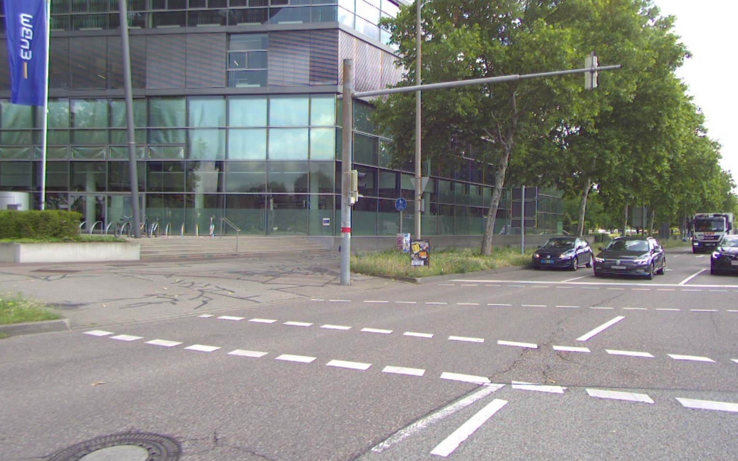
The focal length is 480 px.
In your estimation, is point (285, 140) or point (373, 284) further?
point (285, 140)

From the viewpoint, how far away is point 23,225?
58.4 feet

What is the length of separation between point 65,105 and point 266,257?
1049cm

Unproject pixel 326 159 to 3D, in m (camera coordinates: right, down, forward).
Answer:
(-2.71, -4.25, 29.54)

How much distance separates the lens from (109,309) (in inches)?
316

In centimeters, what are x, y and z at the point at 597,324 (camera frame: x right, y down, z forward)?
(395, 156, 858)

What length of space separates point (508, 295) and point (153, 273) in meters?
9.79

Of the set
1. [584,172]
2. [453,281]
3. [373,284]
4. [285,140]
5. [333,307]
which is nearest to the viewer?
[333,307]

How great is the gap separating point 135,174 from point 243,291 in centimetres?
3010

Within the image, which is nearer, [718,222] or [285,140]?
[285,140]

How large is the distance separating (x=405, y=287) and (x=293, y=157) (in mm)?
18188

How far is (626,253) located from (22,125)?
28.9m

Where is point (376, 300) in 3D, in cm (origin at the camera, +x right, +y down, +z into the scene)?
(16, 150, 1071)

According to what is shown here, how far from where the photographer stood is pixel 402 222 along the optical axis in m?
73.2

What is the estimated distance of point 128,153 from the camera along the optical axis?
2994 centimetres

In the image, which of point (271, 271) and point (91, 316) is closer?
point (91, 316)

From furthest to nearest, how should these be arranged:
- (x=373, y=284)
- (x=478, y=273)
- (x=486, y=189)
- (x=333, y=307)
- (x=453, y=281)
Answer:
(x=486, y=189) → (x=478, y=273) → (x=453, y=281) → (x=373, y=284) → (x=333, y=307)

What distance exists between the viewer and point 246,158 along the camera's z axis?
2965 cm

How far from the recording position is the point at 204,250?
850 inches

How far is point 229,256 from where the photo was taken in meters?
20.8

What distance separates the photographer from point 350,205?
29405 mm

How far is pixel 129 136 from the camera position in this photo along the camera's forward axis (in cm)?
3002

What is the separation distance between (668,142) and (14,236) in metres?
36.8
